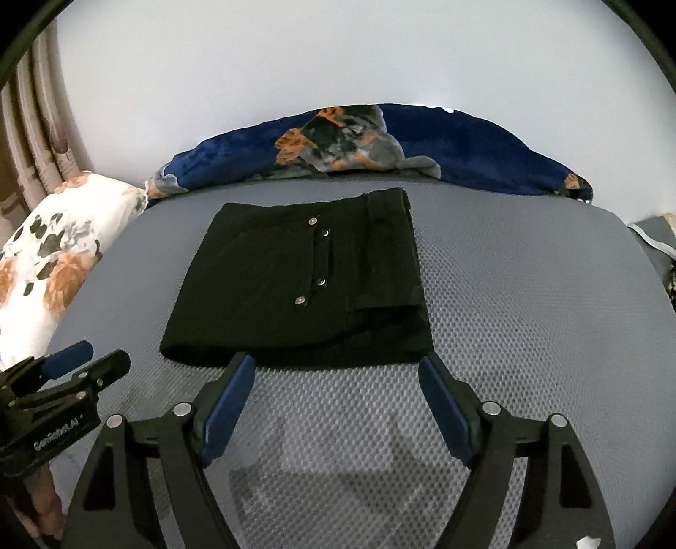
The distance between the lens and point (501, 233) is 11.8in.
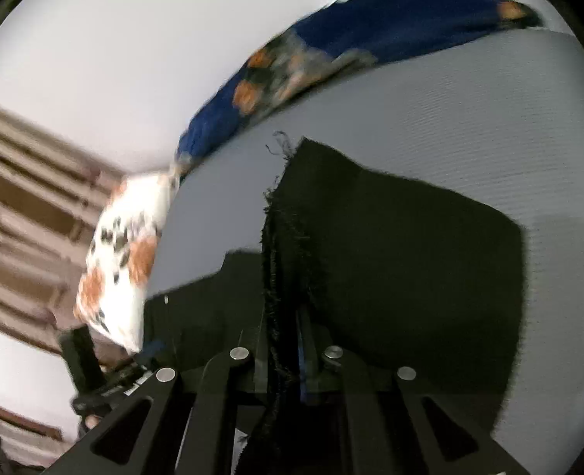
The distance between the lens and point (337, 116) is 12.8in.
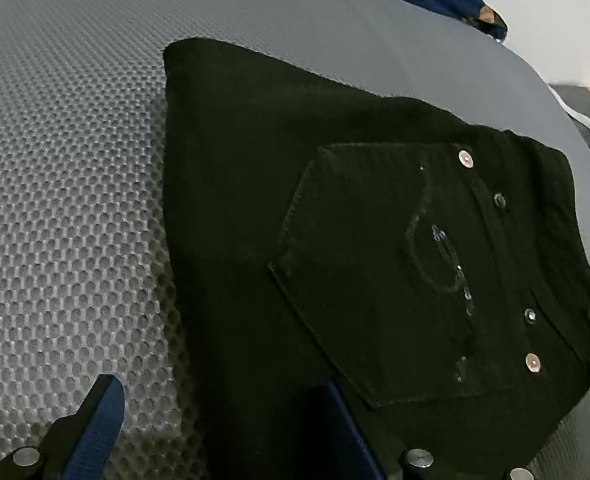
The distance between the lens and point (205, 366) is 4.2in.
